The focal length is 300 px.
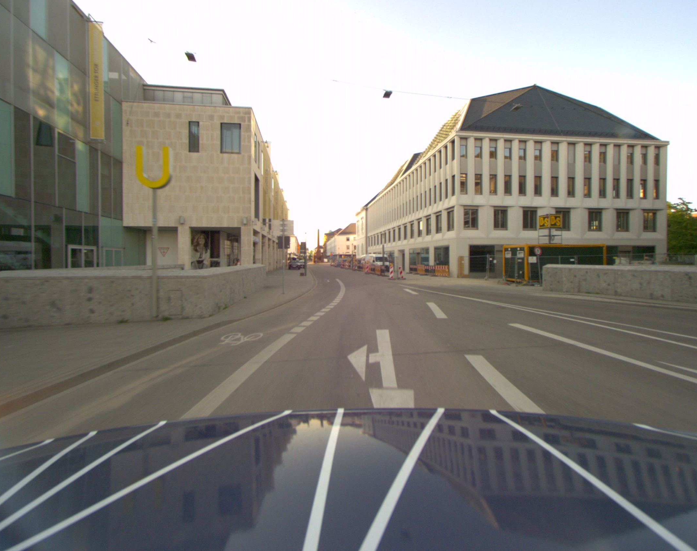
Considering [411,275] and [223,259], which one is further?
[411,275]

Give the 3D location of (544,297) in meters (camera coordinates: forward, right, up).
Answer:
(13.59, 8.80, -0.95)

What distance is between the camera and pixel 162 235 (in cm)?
2606

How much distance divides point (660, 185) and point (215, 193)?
41.8 m

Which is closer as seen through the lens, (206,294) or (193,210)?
(206,294)

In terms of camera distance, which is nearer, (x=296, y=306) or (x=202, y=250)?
(x=296, y=306)

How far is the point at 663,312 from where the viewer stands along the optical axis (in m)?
9.29

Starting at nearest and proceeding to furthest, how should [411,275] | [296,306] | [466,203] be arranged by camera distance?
1. [296,306]
2. [466,203]
3. [411,275]

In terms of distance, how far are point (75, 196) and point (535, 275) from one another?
1186 inches

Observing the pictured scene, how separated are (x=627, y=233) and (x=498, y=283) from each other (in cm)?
1777

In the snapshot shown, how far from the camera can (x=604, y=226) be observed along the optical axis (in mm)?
28826

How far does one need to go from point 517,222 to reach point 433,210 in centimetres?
795

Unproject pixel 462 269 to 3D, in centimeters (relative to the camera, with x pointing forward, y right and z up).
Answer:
(2671, 1011, 61)

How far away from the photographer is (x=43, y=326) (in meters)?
6.83

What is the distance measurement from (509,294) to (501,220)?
51.2 ft

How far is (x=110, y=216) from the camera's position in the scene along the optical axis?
2236 cm

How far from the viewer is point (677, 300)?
33.6ft

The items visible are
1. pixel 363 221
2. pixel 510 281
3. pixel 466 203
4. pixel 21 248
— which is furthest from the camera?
pixel 363 221

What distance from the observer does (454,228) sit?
2735 centimetres

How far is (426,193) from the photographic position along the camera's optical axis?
33765 mm

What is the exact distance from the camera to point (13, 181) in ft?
45.6

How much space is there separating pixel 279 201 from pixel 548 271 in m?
31.9

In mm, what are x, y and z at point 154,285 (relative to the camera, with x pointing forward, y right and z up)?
(7078, -4693, -240)
